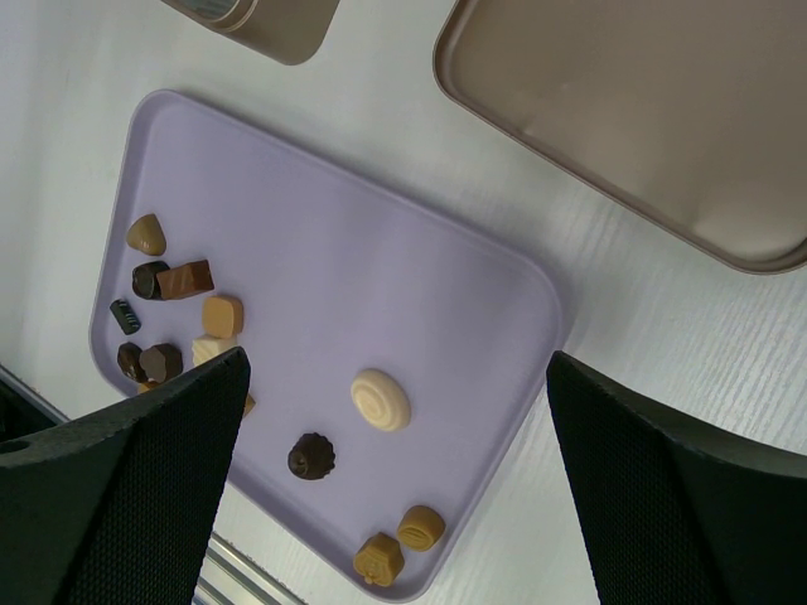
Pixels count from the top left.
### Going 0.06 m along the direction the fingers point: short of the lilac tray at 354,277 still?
yes

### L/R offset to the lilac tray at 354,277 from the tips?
That's 0.026 m left.

